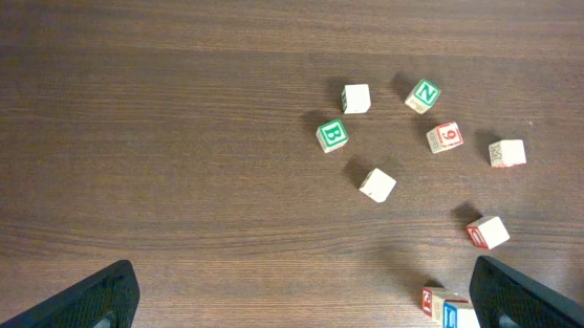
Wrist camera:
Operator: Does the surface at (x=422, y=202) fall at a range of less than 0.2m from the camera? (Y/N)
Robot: N.
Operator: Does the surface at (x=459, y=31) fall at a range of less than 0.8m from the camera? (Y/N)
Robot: Y.
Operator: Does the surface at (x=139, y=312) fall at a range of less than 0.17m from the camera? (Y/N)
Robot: N.
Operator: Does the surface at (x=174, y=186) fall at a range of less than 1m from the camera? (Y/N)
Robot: Y.
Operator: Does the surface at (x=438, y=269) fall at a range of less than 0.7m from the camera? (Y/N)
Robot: Y.
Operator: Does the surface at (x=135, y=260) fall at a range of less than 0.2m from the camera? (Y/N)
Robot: N.
